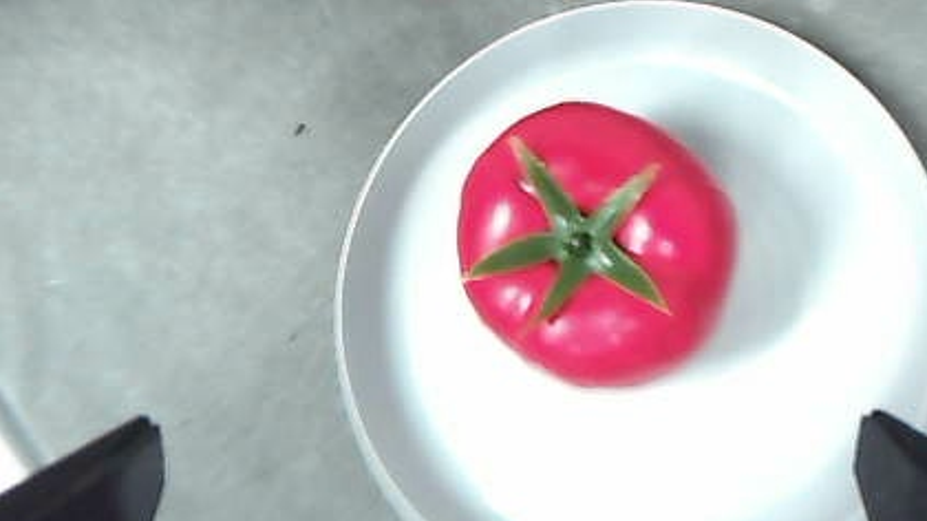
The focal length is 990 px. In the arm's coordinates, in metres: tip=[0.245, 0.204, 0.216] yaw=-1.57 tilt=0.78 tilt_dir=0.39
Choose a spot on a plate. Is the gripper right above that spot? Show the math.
Plate: at (780, 475)
Spot straight below the gripper: (731, 511)
Offset right in the image: about 0.014 m
Offset up in the image: about 0.010 m
Image right, in the arm's axes = (cos(yaw), sin(yaw)) = (cos(-1.57), sin(-1.57)) = (0.001, -1.000)
Image up, in the arm's axes = (-sin(yaw), cos(yaw)) = (1.000, 0.001)
Move = offset right * image right + offset up * image up = 0.014 * (0.001, -1.000) + 0.010 * (1.000, 0.001) = (0.010, -0.014) m
New position = tip + move = (0.245, 0.204) + (0.010, -0.014) = (0.255, 0.190) m
Distance to move = sqrt(0.010^2 + (-0.014)^2) = 0.017 m
Lined up (within 0.02 m)? 0.017 < 0.02, so yes
